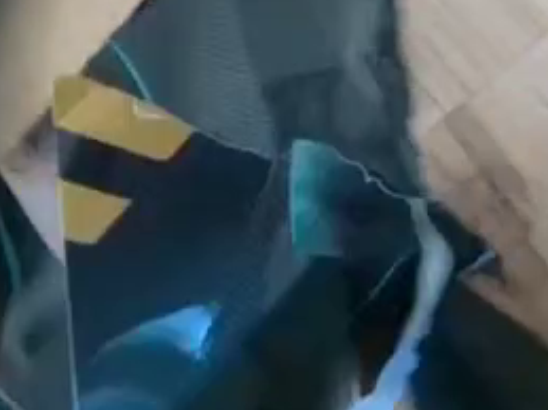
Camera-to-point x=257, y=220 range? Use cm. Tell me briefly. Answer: Around 10.5 centimetres.
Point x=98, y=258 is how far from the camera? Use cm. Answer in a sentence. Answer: The camera is 11.3 centimetres from point x=98, y=258.
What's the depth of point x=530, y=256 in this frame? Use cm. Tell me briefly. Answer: About 9.6 centimetres.
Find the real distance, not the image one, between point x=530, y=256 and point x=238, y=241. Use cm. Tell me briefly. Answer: Roughly 4.3 centimetres.
